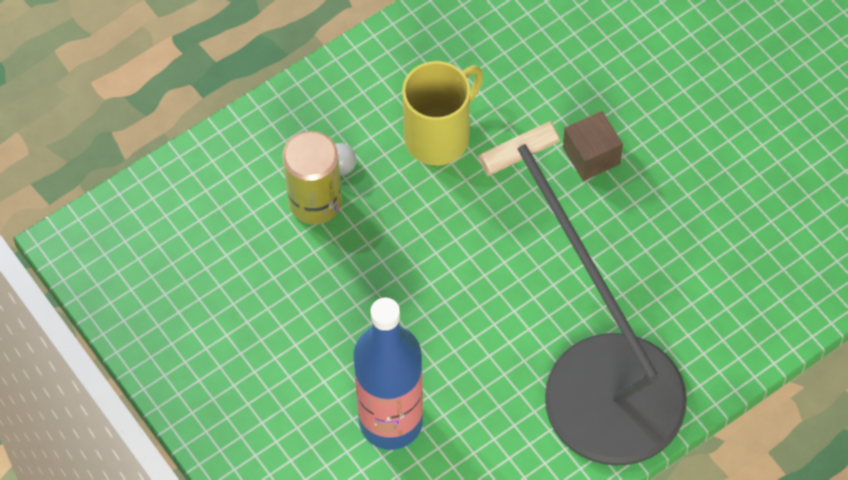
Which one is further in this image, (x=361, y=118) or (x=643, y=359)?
(x=361, y=118)

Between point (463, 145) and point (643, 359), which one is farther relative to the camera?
point (463, 145)

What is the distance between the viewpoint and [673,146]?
3.061 metres

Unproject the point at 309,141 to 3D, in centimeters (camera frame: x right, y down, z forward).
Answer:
(-13.6, -11.7, 292.9)

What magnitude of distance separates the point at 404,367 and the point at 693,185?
526 mm

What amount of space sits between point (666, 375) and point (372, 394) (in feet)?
1.236

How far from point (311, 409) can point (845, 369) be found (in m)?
1.089

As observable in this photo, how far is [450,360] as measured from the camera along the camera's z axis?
115.44 inches

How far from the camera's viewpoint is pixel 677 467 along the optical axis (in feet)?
11.858

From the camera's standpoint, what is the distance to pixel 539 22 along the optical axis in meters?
3.144

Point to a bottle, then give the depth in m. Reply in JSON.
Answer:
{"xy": [388, 380], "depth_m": 2.709}

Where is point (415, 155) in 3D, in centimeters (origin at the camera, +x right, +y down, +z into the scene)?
(-1.1, -10.5, 305.0)

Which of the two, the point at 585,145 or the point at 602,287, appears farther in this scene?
the point at 585,145

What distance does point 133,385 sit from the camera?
2921 mm

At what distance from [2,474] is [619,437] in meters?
1.138

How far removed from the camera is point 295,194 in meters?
2.957

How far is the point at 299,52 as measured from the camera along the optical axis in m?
3.941

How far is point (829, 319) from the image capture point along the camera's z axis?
2.952 metres

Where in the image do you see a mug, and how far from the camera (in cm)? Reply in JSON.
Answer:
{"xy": [438, 111], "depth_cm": 308.2}
